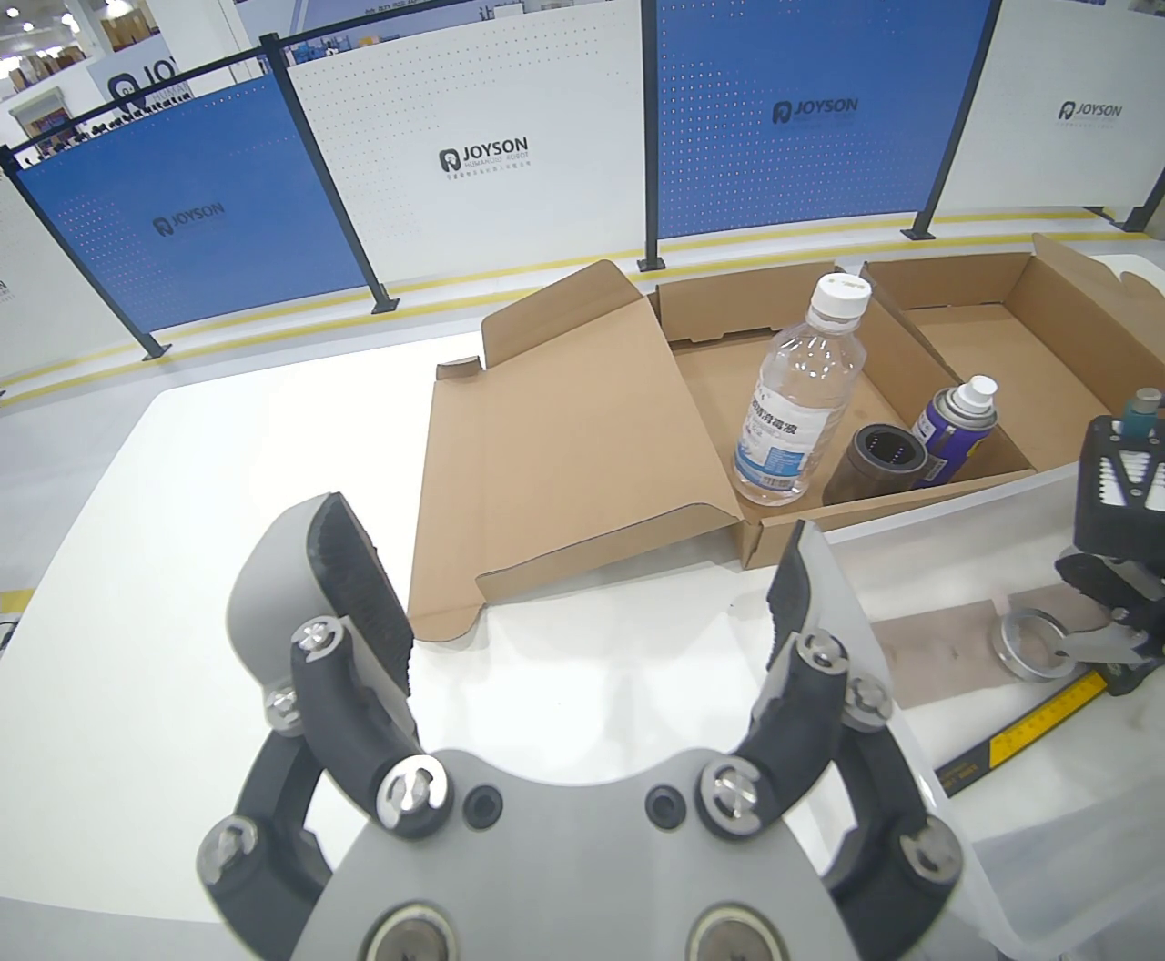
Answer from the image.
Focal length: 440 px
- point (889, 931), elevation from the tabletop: 243 mm
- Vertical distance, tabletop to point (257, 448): 0 mm
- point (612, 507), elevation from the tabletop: 45 mm
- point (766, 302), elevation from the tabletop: 41 mm
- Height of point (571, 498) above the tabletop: 35 mm
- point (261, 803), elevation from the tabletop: 245 mm
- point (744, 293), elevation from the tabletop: 53 mm
